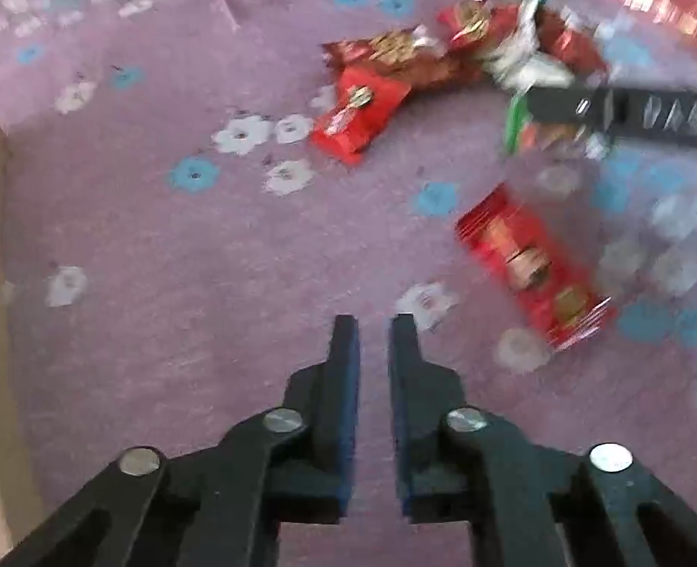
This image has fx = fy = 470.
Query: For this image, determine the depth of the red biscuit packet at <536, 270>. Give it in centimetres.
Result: 16 centimetres
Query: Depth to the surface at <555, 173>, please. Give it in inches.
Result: 8 inches
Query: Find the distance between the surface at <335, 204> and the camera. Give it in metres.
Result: 0.19 metres
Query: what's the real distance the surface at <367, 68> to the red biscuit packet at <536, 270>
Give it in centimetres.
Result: 12 centimetres
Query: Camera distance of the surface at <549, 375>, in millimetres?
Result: 153 millimetres
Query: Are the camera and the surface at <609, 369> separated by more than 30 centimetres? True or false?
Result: False
